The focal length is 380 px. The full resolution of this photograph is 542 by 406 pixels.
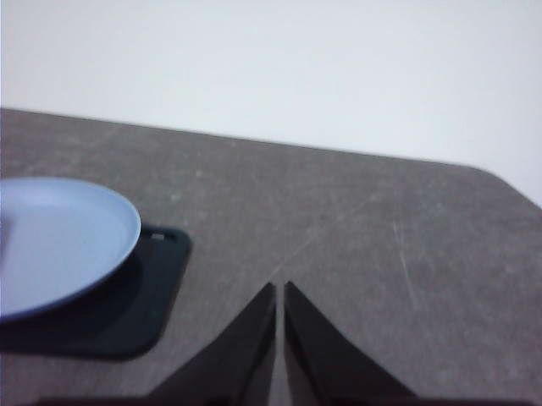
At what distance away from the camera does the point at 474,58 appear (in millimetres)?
677

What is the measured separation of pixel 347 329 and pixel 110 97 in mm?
594

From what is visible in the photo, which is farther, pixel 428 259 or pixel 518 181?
pixel 518 181

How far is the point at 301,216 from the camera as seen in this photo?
49.0 centimetres

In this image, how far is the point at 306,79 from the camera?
688 millimetres

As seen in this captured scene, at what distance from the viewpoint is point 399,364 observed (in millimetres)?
295

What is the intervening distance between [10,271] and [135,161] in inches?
11.02

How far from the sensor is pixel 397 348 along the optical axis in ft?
1.017

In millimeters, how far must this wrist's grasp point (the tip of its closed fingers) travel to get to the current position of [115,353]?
190

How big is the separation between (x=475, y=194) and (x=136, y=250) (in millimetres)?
551

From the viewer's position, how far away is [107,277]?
297 millimetres

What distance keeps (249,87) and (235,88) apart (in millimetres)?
24

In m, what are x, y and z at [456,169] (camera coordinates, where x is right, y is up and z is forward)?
(0.352, 0.064, 0.754)

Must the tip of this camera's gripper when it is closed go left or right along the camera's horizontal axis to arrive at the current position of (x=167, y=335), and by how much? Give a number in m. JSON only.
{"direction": "left", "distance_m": 0.084}

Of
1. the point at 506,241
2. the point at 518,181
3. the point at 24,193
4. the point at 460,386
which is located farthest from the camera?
the point at 518,181

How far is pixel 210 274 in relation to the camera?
0.359 metres

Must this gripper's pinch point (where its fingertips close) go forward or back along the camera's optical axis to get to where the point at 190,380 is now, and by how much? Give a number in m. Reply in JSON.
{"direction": "back", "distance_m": 0.053}

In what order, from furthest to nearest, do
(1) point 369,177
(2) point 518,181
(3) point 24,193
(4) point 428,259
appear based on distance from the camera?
(2) point 518,181, (1) point 369,177, (4) point 428,259, (3) point 24,193

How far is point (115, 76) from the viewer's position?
67.4cm

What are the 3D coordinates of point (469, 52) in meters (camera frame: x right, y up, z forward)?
(0.336, 0.261, 0.672)

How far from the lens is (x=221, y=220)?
45.1cm

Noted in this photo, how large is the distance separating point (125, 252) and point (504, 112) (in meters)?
0.721

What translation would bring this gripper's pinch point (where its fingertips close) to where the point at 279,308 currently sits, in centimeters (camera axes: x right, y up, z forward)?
(0.0, -6.3, 20.7)

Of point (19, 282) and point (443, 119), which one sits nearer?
point (19, 282)

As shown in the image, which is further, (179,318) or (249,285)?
(249,285)

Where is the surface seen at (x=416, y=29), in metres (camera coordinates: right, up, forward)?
(0.235, 0.294, 0.651)

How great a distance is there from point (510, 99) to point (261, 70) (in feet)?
1.525
